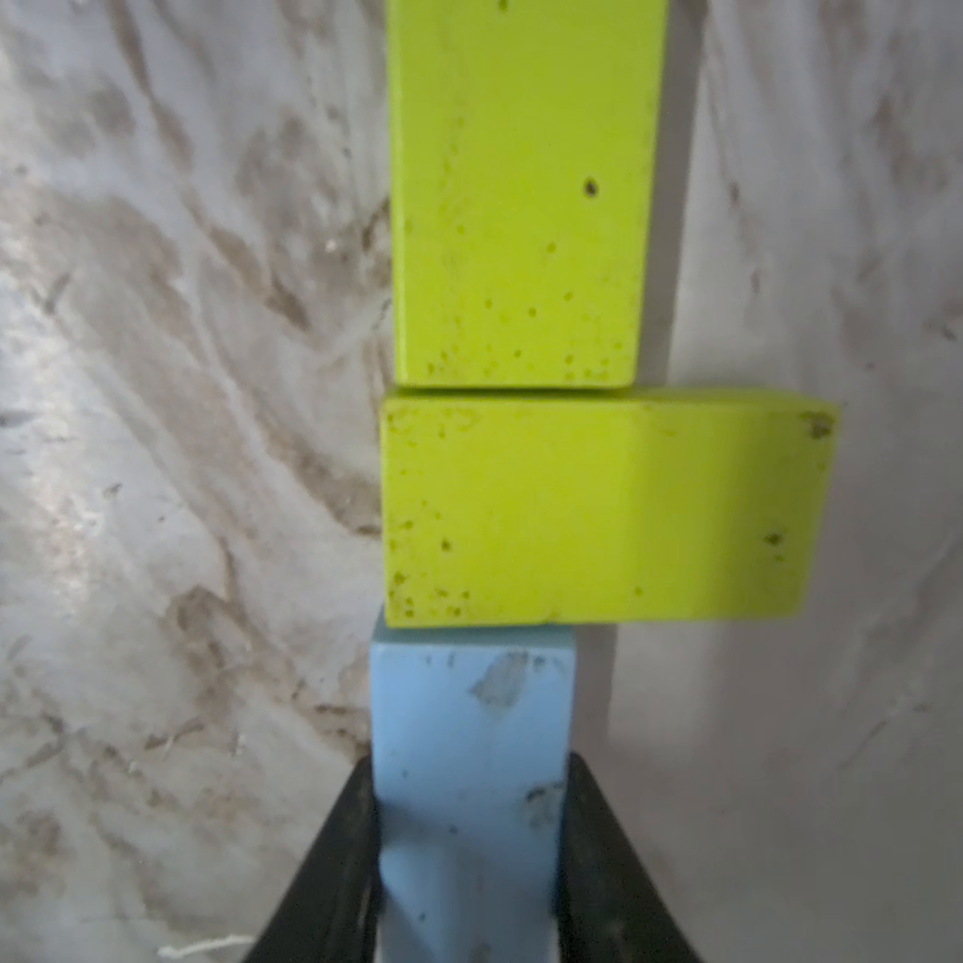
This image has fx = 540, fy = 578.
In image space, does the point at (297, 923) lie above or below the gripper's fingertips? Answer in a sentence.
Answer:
The point at (297, 923) appears below the gripper's fingertips in the photo.
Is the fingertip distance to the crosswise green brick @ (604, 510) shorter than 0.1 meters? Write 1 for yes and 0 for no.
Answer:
1
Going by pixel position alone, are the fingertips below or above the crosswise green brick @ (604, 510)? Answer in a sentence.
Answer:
The fingertips appear below the crosswise green brick @ (604, 510) in the frame.
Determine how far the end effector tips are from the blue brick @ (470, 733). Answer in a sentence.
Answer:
Measured from the fingertips, the blue brick @ (470, 733) is 2.5 centimeters away.
